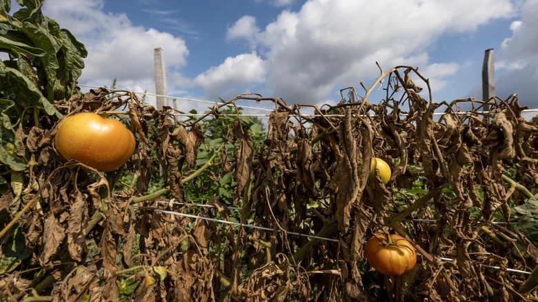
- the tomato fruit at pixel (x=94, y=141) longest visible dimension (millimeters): 95
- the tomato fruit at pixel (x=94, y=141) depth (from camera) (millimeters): 454
